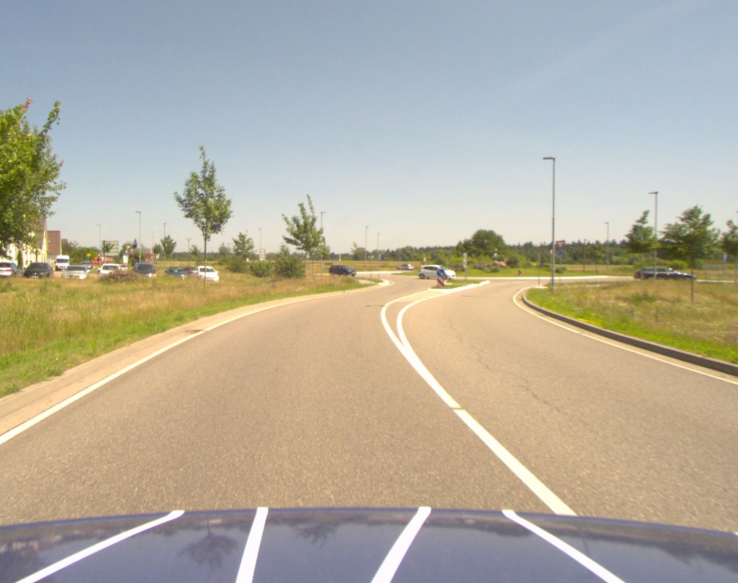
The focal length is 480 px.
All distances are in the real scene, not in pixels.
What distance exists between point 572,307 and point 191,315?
15766 millimetres

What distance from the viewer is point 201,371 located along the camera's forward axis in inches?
288

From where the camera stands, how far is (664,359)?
35.7ft

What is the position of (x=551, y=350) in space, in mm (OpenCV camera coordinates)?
(3589, 1207, 11223)

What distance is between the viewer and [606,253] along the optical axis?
87258mm

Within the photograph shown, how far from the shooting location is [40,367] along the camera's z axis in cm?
662

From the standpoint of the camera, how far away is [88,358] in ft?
23.4

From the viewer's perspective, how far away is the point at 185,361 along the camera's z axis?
316 inches

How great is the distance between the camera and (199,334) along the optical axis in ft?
36.8

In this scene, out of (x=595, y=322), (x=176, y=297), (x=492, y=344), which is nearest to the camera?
(x=492, y=344)

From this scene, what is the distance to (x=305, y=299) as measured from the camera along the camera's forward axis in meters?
25.1

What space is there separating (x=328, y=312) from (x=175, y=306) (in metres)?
5.51

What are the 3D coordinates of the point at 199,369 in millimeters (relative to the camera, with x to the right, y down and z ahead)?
(-2801, 1271, 7408)

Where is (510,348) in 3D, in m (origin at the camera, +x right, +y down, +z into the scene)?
(2.82, 1.19, 11.31)

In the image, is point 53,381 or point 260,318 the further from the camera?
point 260,318

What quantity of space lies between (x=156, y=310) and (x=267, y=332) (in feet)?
15.6

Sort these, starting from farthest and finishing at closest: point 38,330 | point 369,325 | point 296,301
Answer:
1. point 296,301
2. point 369,325
3. point 38,330

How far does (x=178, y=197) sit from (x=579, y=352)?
19.6m

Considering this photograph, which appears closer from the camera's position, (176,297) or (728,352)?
(728,352)

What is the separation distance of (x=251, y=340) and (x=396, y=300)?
15327 millimetres

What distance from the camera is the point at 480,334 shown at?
1321 cm

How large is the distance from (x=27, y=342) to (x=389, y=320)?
10.3 metres
